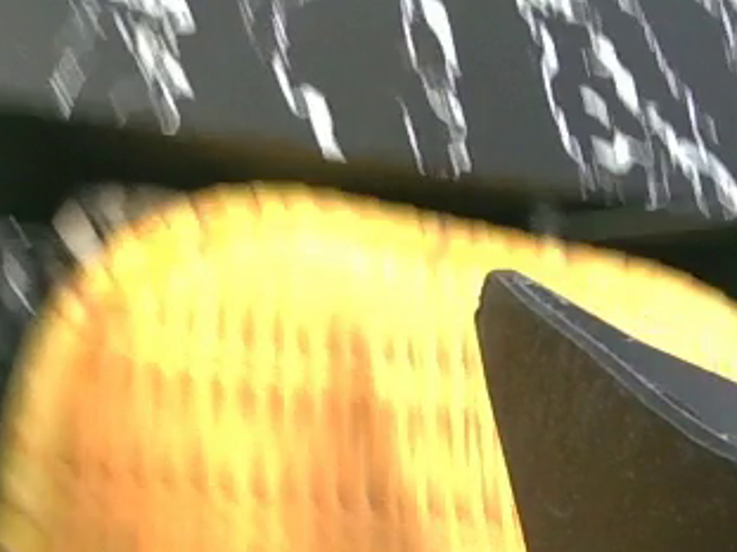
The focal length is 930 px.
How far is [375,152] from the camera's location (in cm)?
30.0

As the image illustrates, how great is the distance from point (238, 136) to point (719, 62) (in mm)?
213

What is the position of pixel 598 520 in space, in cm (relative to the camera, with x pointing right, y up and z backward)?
(2.5, -2.7, -11.0)

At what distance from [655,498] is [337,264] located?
0.402 ft

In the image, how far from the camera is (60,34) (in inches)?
10.92

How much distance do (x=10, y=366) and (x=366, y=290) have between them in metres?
0.091

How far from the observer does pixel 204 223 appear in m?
0.196

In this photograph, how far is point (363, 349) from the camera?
208 millimetres

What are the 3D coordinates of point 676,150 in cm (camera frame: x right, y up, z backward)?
(11.1, 4.6, -35.2)

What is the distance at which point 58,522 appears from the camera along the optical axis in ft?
0.513

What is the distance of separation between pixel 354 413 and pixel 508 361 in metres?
0.068

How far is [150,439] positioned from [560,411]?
0.284 ft

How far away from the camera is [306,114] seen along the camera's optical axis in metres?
0.298

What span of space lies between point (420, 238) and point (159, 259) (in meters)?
0.063

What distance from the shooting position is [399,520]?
197 mm

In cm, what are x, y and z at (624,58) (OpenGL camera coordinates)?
(9.8, 8.5, -36.8)

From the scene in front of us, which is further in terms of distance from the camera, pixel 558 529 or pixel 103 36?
pixel 103 36

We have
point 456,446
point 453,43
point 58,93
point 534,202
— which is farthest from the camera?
point 453,43

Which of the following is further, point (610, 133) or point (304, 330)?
point (610, 133)

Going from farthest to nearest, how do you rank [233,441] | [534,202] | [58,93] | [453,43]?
[453,43] > [534,202] > [58,93] > [233,441]

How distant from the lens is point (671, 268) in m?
0.254

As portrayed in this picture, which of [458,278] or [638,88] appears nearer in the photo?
[458,278]

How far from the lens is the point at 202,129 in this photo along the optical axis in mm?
280
